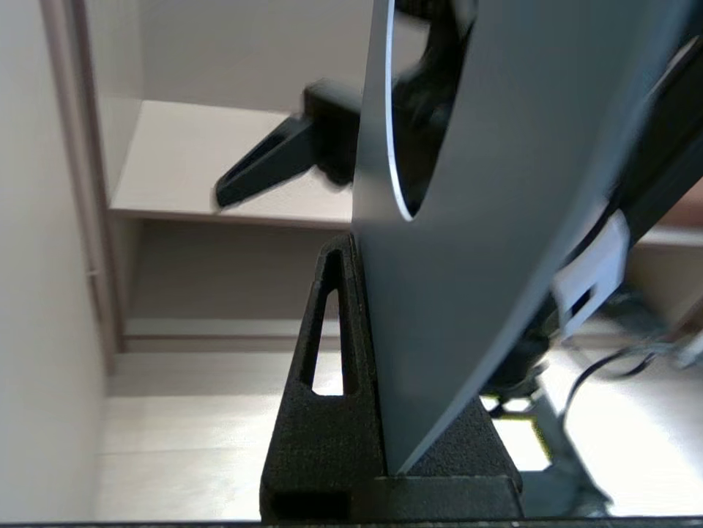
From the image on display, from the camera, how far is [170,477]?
88.2 centimetres

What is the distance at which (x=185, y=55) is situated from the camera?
111.0 centimetres

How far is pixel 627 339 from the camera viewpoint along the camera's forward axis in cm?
143.1

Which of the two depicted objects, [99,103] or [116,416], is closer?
[99,103]

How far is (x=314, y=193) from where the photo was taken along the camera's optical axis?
1.003m

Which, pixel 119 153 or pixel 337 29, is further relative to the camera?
pixel 337 29

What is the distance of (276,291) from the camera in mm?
1241

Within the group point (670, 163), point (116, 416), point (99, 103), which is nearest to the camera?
point (670, 163)

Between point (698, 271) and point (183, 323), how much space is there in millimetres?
1351

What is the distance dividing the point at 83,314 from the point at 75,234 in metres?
0.134

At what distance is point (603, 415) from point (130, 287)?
3.971ft

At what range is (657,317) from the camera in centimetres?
144.9

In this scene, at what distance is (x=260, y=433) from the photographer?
99.5cm

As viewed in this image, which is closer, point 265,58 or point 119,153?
point 119,153

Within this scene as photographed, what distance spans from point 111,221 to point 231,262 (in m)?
0.483

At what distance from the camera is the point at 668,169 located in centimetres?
39.1

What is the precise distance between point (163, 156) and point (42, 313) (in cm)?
54.4

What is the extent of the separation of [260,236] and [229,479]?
69.1 cm

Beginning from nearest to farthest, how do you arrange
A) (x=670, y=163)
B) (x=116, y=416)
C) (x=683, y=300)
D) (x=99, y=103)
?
(x=670, y=163) < (x=99, y=103) < (x=116, y=416) < (x=683, y=300)

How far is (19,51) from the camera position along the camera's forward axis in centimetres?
47.2

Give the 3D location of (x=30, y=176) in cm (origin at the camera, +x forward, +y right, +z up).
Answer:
(49.4, -35.4, 9.7)

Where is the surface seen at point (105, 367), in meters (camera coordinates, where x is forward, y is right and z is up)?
(0.953, -0.519, -0.218)

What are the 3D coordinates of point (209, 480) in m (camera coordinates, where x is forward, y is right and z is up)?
(0.897, -0.279, -0.425)
